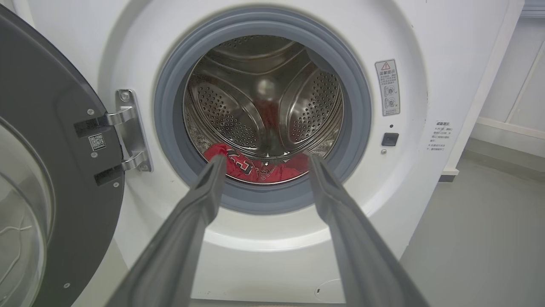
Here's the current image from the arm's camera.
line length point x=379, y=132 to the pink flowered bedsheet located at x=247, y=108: Pink flowered bedsheet not visible
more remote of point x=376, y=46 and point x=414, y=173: Point x=414, y=173
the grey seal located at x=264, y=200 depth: 421 millimetres
